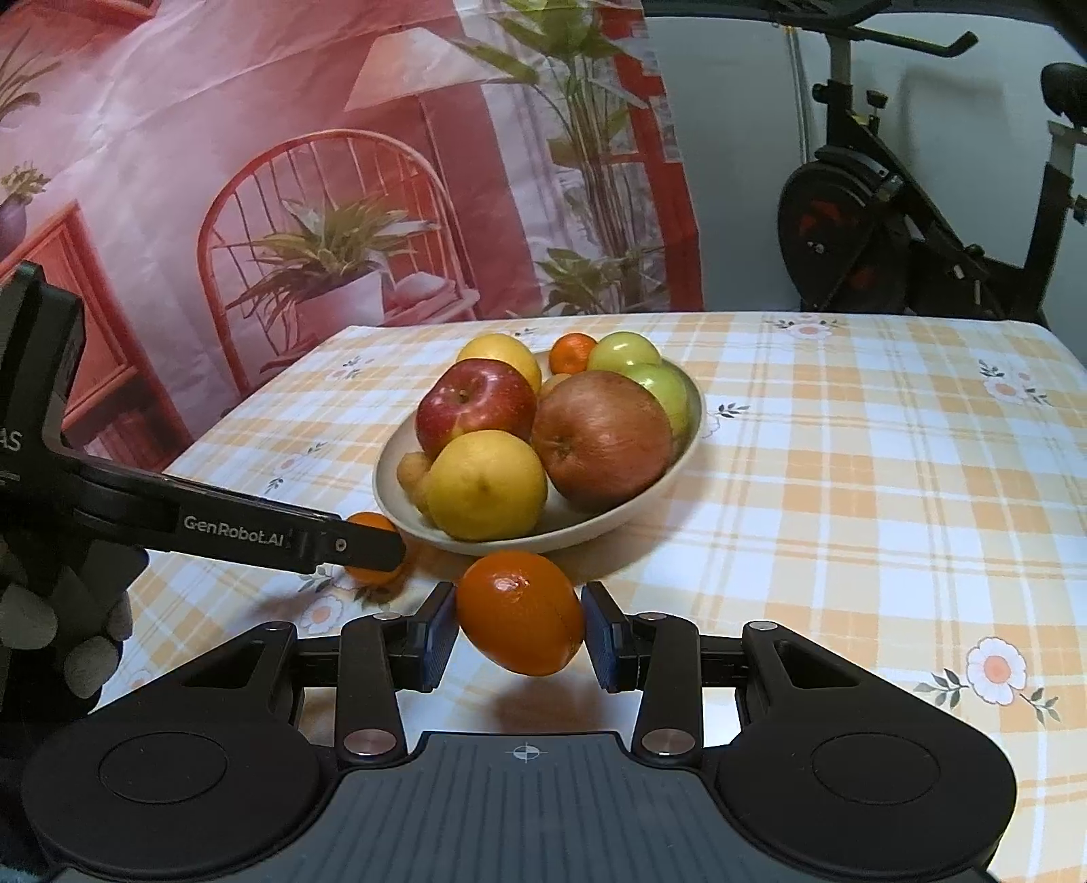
1. depth check: the red apple at x=481, y=394 vs the yellow fruit at x=484, y=482, which is farther
Return JSON.
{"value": "red apple"}
2. Now find how far the yellow fruit at x=484, y=482 is from the red apple at x=481, y=394. Report lengths in mm. Return JSON.
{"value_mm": 70}
3. Would the yellow fruit at x=484, y=482 go between two walls 80 mm apart? Return JSON.
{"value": true}
4. The exercise bike at x=866, y=243 — depth? Report lengths in mm. Return JSON.
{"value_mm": 899}
